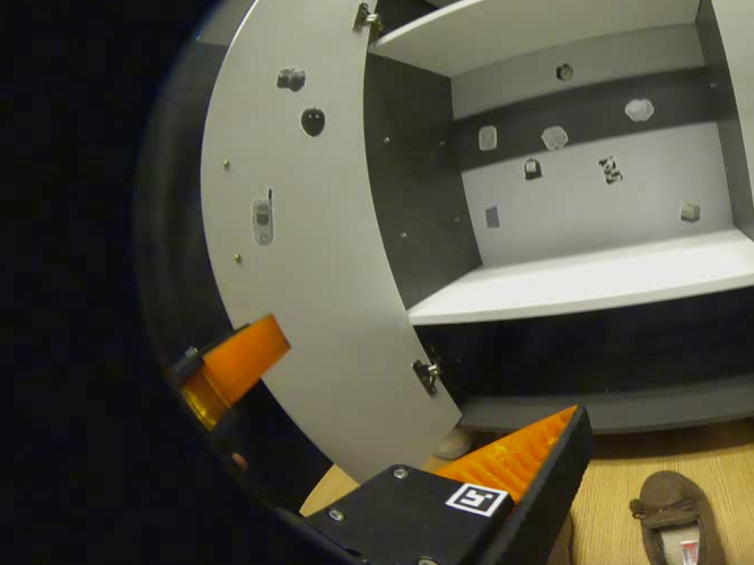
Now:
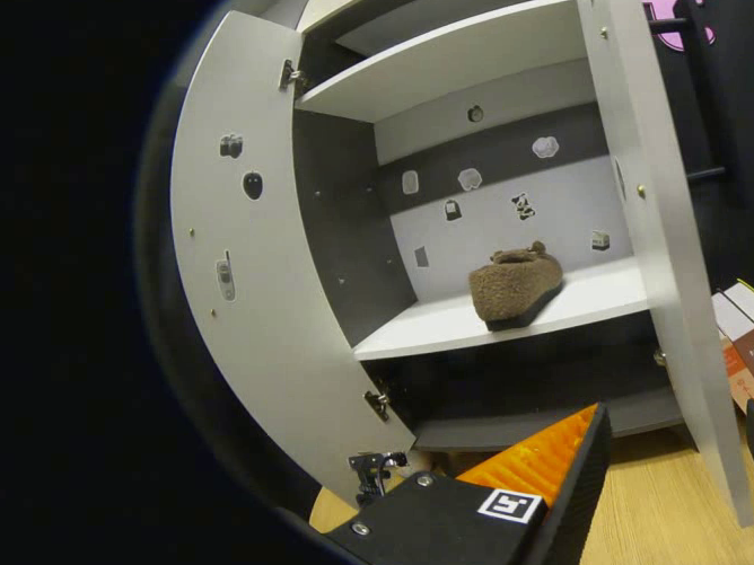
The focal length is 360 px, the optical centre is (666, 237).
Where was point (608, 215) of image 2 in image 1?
[701, 186]
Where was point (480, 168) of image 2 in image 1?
[566, 127]
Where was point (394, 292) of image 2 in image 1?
[458, 253]
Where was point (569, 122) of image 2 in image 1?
[666, 86]
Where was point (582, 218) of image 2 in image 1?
[673, 186]
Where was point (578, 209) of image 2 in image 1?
[669, 177]
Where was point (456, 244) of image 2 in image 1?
[532, 205]
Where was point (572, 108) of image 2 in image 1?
[672, 73]
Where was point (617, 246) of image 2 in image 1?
[709, 218]
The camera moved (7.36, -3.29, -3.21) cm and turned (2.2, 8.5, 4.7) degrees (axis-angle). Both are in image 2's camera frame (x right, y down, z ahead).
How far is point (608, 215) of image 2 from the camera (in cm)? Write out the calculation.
Same point in image 1: (701, 186)
Lens distortion: small
With the camera's turn undone = (701, 186) rotated by (-2.2, -8.5, -4.7) degrees = (644, 200)
Parallax in x = 644 - 608 = 36 px
Pixels from centre = 644 - 666 = -22 px
Depth = (focal length * move right - pixels from centre * move ahead) / parallax = (360 * 7.36 - (-22) * (-3.21)) / 36 = (2649.6 - 70.62) / 36 = 2578.98 / 36 = 71.6 cm
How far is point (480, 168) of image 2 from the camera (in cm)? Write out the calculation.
Same point in image 1: (566, 127)
Lens distortion: too large to triangulate
Depth ≈ 63.8 cm
